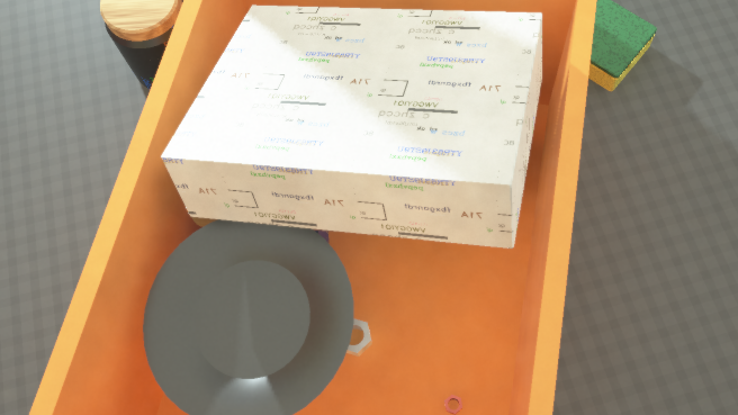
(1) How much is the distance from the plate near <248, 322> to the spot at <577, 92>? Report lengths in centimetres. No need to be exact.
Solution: Approx. 27 cm.
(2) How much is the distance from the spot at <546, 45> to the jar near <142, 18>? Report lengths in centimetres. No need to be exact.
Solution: Approx. 34 cm.
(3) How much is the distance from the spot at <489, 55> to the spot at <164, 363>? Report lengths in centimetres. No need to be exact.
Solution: Approx. 30 cm.
